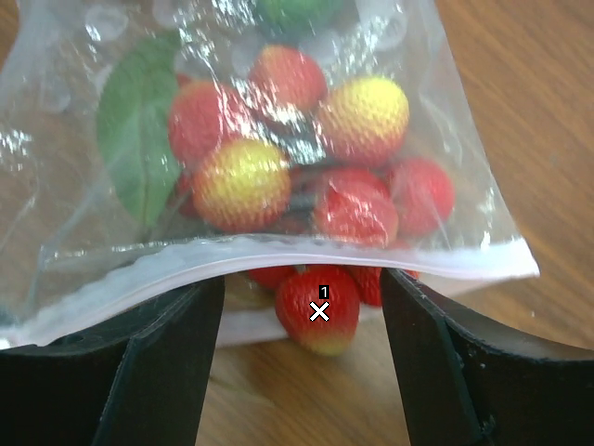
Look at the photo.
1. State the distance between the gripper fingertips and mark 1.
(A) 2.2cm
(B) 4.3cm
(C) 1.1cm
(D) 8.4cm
A
